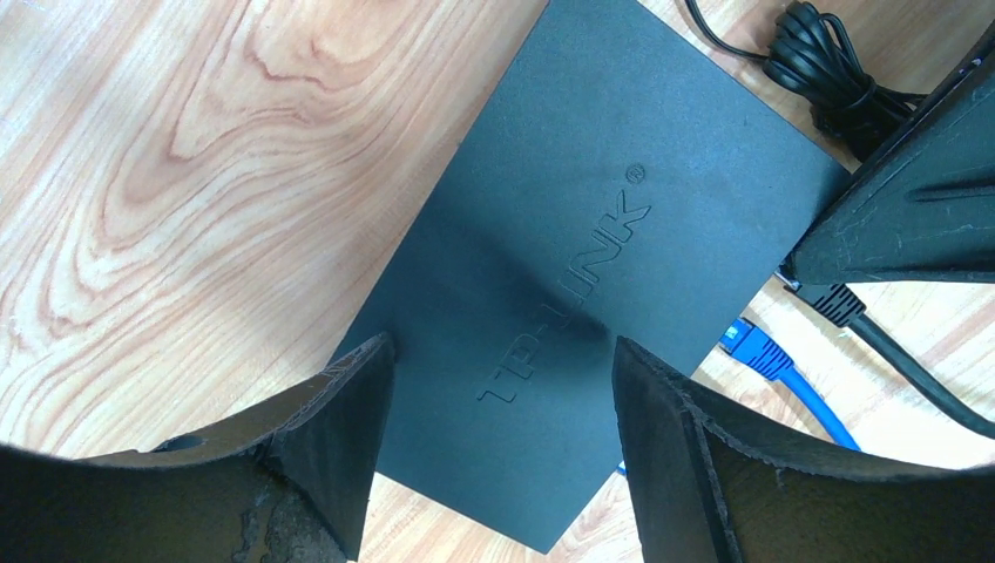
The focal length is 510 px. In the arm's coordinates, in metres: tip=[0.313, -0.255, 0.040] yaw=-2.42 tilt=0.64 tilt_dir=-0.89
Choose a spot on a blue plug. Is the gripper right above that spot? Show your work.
Blue plug: pixel (756, 347)
Going straight down, the gripper lands at: (501, 341)
Gap right in the picture ≈ 0.086 m
Gap up in the picture ≈ -0.008 m
Picture right, in the arm's axes = (cos(yaw), sin(yaw)) = (cos(-2.42), sin(-2.42)) = (-0.751, -0.661)
Picture up, in the arm's axes = (-sin(yaw), cos(yaw)) = (0.661, -0.751)
Move = gap right × picture right + gap up × picture up = 0.086 × (-0.751, -0.661) + (-0.008) × (0.661, -0.751) = (-0.070, -0.051) m
New position = tip + move = (0.313, -0.255) + (-0.070, -0.051) = (0.243, -0.306) m
Length of the move = √((-0.070)² + (-0.051)²) = 0.087 m
Lined up (within 0.02 m)? 0.087 ≥ 0.02, so no
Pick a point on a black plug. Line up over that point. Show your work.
Black plug: pixel (837, 300)
Going straight down, the gripper lands at: (501, 341)
Gap right in the picture ≈ 0.110 m
Gap up in the picture ≈ 0.010 m
Picture right, in the arm's axes = (cos(yaw), sin(yaw)) = (cos(-2.42), sin(-2.42)) = (-0.751, -0.661)
Picture up, in the arm's axes = (-sin(yaw), cos(yaw)) = (0.661, -0.751)
Move = gap right × picture right + gap up × picture up = 0.110 × (-0.751, -0.661) + 0.010 × (0.661, -0.751) = (-0.076, -0.080) m
New position = tip + move = (0.313, -0.255) + (-0.076, -0.080) = (0.237, -0.335) m
Length of the move = √((-0.076)² + (-0.080)²) = 0.110 m
Lined up before moving (within 0.02 m)? 0.110 ≥ 0.02, so no
